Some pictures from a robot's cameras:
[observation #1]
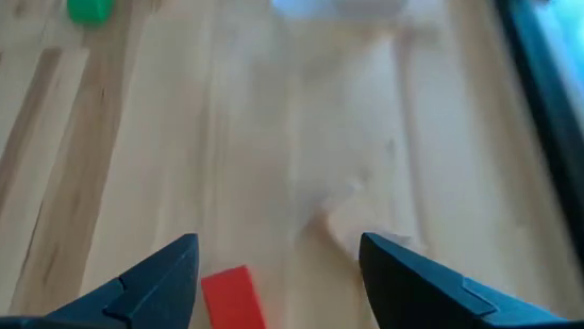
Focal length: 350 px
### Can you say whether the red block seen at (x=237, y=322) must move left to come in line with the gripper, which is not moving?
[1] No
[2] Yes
1

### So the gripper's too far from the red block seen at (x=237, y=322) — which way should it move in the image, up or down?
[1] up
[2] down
2

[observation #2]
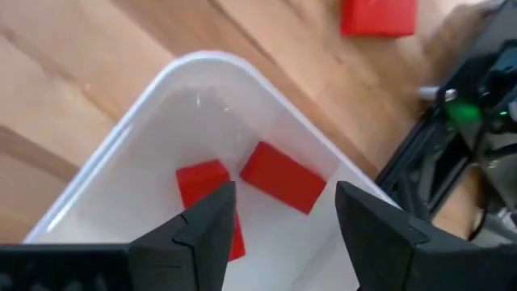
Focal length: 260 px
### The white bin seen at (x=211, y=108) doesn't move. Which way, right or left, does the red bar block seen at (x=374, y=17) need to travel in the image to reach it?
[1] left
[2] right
1

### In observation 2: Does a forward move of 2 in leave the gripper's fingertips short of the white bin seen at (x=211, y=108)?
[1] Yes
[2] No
1

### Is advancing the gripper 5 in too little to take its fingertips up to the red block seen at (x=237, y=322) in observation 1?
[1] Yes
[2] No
2

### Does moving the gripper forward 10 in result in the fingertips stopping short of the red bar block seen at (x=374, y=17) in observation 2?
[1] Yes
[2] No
2

